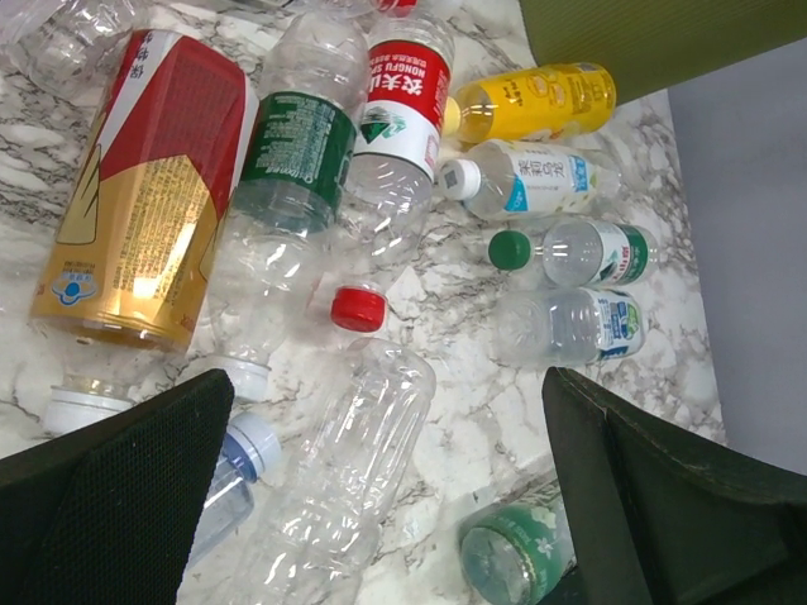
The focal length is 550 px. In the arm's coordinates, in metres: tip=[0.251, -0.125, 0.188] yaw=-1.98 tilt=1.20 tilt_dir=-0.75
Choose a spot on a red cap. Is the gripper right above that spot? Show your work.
Red cap: pixel (357, 313)
Spot straight below the gripper: (166, 399)
Gap right in the image ≈ 0.091 m
Gap up in the image ≈ 0.050 m
Image right, in the arm's axes = (cos(yaw), sin(yaw)) = (cos(-1.98), sin(-1.98)) = (-0.398, -0.917)
Image up, in the arm's axes = (-sin(yaw), cos(yaw)) = (0.917, -0.398)
Move = gap right * image right + gap up * image up = 0.091 * (-0.398, -0.917) + 0.050 * (0.917, -0.398) = (0.010, -0.103) m
Goal = tip + move = (0.251, -0.125) + (0.010, -0.103) = (0.261, -0.228) m
Distance to move = sqrt(0.010^2 + (-0.103)^2) = 0.103 m
Lined up (within 0.02 m)? 0.103 >= 0.02, so no
